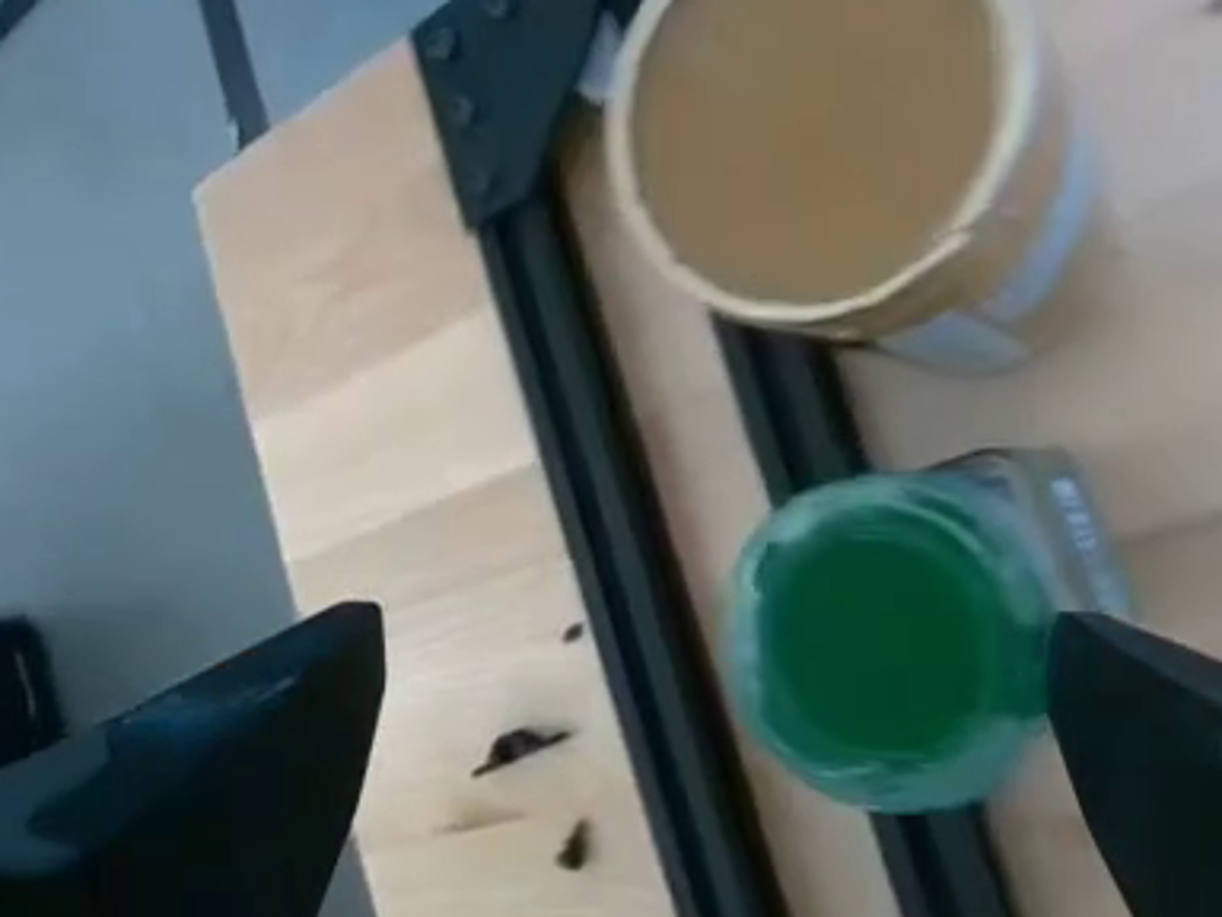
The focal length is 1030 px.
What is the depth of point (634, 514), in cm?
26.4
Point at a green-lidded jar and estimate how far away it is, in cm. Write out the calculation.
Pixel: (911, 571)
Edge pixels: (894, 476), (962, 804)
Apparent size = sqrt((962 - 894)**2 + (804 - 476)**2) = 335 px
True size ~ 4.4 cm
Distance from the camera = focal length * true size / apparent size = 1030 * 4.4 / 335 = 13.5 cm
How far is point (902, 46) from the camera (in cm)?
13.3
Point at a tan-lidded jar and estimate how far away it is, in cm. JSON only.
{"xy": [854, 167], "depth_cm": 13.6}
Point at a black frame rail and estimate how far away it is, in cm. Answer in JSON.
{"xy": [501, 42], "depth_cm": 27.7}
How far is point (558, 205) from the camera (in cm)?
28.3
